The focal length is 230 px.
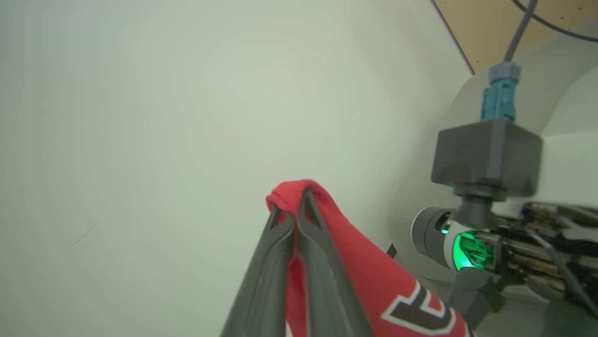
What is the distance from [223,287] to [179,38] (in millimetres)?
743

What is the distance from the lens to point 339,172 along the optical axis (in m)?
0.747

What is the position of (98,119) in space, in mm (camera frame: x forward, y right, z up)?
(572, -522, 113)

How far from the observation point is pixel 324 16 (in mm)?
842

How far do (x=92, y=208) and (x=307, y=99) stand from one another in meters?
0.669

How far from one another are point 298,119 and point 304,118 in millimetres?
18

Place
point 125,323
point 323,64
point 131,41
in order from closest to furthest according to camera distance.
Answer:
1. point 125,323
2. point 131,41
3. point 323,64

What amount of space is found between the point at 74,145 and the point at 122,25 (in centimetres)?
35.5

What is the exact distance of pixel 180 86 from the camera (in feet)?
2.173

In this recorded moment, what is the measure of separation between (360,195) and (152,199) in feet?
2.059

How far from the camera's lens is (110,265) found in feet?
1.807

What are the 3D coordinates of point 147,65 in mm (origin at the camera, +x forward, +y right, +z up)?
(630, -429, 275)

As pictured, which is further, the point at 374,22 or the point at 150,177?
the point at 374,22

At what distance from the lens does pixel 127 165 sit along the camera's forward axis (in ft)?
1.940

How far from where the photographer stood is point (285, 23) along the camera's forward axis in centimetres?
83.4

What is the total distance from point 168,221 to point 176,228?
2.9 cm

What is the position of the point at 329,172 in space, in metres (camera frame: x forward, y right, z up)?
(0.727, 0.095, -0.029)

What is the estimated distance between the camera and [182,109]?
660mm

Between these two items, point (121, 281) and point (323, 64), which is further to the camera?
point (323, 64)

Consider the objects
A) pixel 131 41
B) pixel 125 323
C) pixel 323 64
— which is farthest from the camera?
pixel 323 64

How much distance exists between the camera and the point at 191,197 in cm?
64.4

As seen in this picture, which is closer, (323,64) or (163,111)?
(163,111)

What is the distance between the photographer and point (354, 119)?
0.764 m
